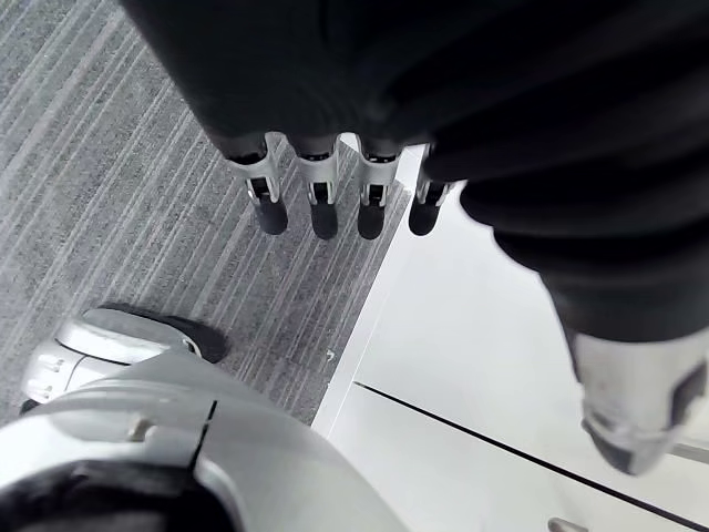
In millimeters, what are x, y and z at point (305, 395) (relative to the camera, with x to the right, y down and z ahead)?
(-117, 237, 651)

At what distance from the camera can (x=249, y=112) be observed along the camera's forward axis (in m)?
0.112

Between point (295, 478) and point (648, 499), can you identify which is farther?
point (648, 499)

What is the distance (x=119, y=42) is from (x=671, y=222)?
2.616 feet

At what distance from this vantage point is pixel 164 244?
57.8 cm

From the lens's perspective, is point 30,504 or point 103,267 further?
point 103,267

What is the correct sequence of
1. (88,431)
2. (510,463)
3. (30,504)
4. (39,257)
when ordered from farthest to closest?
1. (39,257)
2. (510,463)
3. (88,431)
4. (30,504)

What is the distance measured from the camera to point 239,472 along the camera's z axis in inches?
4.19

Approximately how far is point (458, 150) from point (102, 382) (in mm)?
212

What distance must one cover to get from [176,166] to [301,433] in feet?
1.936

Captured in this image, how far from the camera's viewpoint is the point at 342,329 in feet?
2.249

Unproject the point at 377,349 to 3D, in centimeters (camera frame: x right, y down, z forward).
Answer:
(2.0, 12.8, 56.0)

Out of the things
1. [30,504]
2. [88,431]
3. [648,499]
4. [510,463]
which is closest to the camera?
[30,504]

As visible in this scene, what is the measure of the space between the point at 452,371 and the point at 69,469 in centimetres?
33.4

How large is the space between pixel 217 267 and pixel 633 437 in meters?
0.603

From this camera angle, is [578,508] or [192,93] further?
[578,508]

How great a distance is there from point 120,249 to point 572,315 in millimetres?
650

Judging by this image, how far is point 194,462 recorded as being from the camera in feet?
0.432

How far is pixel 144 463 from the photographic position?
12.7 centimetres

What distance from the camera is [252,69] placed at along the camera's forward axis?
0.094 metres

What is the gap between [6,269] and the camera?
0.500 metres

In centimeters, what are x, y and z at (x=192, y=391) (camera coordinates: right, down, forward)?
(-7.6, 5.2, 14.7)

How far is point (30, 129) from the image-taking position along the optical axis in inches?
20.54
